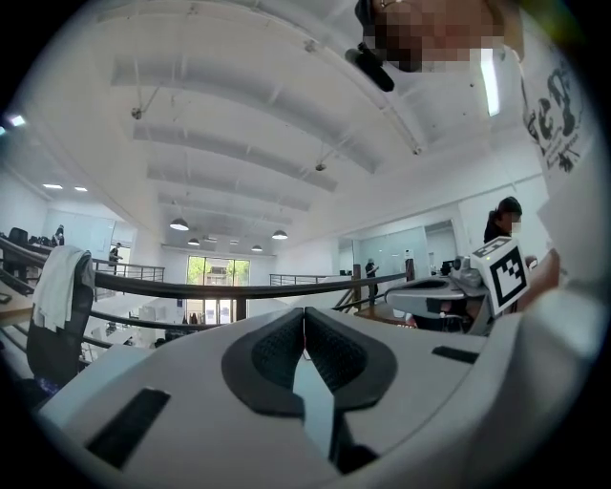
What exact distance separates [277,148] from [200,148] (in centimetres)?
180.5

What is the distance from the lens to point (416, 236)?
4037mm

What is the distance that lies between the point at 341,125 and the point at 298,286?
121.53 inches

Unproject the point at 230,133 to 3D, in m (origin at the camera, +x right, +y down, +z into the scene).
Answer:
(-1.602, -2.341, 2.536)

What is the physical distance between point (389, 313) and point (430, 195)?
277.3 cm

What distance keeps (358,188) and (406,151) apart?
1683 millimetres

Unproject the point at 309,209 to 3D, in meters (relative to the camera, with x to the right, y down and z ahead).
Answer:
(0.269, -1.275, 6.042)

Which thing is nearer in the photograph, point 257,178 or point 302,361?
point 302,361

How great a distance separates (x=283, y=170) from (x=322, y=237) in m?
2.643

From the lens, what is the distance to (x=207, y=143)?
2.604 metres

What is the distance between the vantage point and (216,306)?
602.3 centimetres

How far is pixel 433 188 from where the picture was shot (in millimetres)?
2277

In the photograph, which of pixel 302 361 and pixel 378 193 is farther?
pixel 378 193

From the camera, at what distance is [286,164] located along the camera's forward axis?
3.738m

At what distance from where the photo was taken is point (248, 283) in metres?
6.370

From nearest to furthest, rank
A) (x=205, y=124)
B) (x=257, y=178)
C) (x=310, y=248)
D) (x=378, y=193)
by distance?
1. (x=205, y=124)
2. (x=378, y=193)
3. (x=257, y=178)
4. (x=310, y=248)

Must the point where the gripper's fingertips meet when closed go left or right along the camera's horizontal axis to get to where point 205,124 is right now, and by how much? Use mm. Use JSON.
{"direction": "left", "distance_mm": 2050}

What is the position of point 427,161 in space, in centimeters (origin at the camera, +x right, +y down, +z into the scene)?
(276.3, -173.6, 238.3)

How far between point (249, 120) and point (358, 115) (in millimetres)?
2118

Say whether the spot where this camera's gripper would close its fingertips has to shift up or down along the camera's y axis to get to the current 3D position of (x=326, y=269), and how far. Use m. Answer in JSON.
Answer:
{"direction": "down", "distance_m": 1.006}

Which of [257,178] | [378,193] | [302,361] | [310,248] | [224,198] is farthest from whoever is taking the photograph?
[310,248]

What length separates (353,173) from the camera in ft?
12.825

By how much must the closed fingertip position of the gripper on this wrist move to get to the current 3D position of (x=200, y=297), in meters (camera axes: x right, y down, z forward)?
(-0.573, 0.265, 0.545)

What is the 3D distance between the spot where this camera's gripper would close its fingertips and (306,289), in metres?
0.989

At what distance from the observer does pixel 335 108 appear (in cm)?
203.2

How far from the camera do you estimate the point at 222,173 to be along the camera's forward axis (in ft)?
12.374

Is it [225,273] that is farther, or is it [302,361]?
[225,273]
